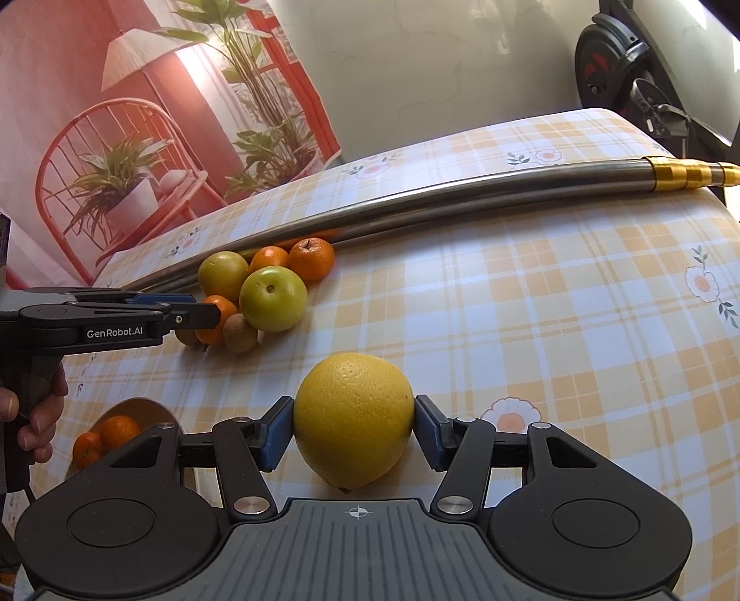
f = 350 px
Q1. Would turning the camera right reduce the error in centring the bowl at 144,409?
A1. No

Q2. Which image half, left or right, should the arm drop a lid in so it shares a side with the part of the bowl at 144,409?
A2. Left

